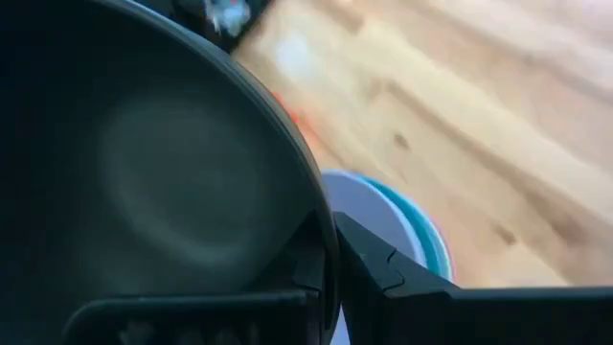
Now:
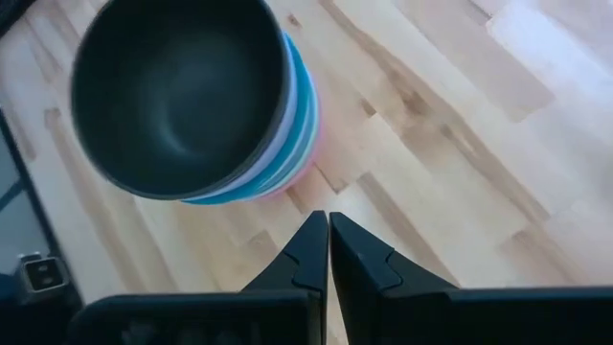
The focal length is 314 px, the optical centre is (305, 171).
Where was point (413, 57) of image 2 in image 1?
[555, 174]
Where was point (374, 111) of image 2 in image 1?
[514, 240]
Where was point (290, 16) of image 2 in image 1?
[397, 137]
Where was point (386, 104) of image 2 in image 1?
[531, 233]
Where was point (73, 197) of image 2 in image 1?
hidden
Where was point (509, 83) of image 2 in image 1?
out of view
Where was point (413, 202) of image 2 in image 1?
out of view
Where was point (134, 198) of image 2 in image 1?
hidden
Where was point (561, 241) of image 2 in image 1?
out of view
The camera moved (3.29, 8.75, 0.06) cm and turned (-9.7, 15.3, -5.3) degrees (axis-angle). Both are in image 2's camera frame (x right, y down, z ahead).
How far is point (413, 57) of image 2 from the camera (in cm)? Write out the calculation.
In image 1: (555, 174)
Lens distortion: small
Without the rotation = (555, 174) rotated by (9.7, -15.3, 5.3) degrees = (442, 140)
Parallax in y = 140 - 57 = 83 px
Pixels from centre = 140 - 171 = -31 px
Depth = (focal length × move down - pixels from centre × move ahead) / parallax = (314 × 8.75 - (-31) × 0.06) / 83 = (2747.5 - (-1.86)) / 83 = 2749.36 / 83 = 33.1 cm
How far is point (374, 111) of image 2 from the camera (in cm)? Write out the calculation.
In image 1: (514, 240)
Lens distortion: small
Without the rotation = (514, 240) rotated by (9.7, -15.3, 5.3) degrees = (402, 193)
Parallax in y = 193 - 111 = 82 px
Pixels from centre = 193 - 171 = 22 px
Depth = (focal length × move down - pixels from centre × move ahead) / parallax = (314 × 8.75 - 22 × 0.06) / 82 = (2747.5 - 1.32) / 82 = 2746.18 / 82 = 33.5 cm
